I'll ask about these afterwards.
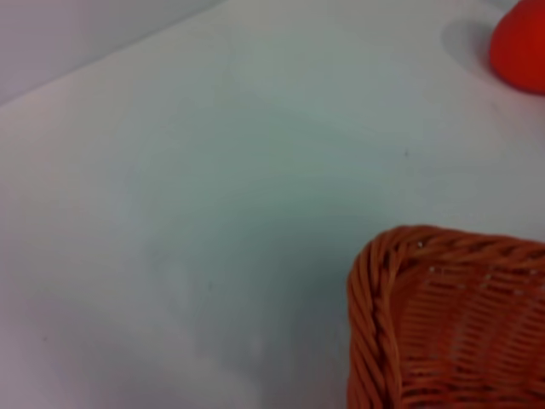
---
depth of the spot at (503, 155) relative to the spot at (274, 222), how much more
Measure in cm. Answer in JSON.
{"answer_cm": 5}
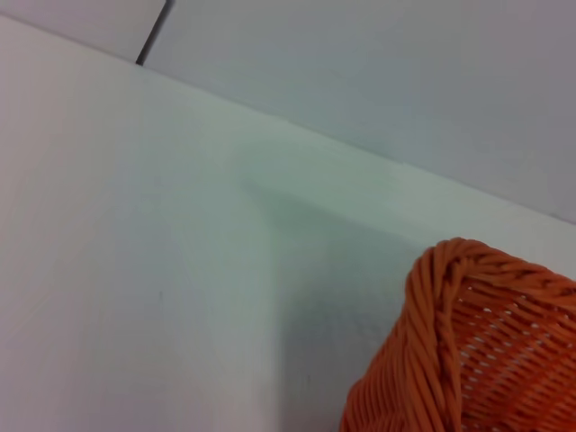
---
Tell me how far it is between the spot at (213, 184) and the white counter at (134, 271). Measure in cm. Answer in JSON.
{"answer_cm": 7}
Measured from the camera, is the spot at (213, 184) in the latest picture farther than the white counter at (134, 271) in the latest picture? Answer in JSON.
{"answer": true}
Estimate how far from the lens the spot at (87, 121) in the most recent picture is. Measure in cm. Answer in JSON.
{"answer_cm": 27}
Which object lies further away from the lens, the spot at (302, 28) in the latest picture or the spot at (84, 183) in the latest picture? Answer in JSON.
{"answer": "spot at (302, 28) in the latest picture"}
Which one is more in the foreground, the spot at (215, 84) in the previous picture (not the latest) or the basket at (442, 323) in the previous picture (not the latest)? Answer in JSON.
{"answer": "basket at (442, 323) in the previous picture (not the latest)"}
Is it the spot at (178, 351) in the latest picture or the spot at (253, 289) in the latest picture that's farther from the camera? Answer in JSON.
{"answer": "spot at (253, 289) in the latest picture"}
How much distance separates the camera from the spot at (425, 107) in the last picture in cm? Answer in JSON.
{"answer_cm": 36}
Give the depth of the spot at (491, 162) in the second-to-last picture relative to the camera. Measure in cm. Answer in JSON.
{"answer_cm": 35}
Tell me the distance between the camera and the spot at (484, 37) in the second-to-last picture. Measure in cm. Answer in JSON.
{"answer_cm": 42}
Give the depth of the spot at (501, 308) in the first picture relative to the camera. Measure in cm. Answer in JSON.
{"answer_cm": 24}
